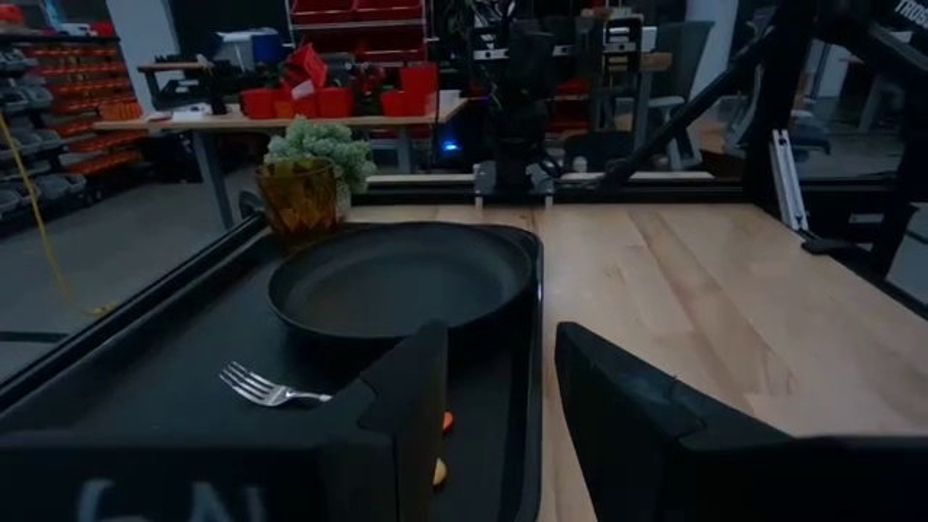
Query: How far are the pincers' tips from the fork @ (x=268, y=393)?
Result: 29.4 cm.
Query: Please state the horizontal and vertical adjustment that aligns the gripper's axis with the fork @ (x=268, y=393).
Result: Left: 15.8 cm; down: 15.2 cm.
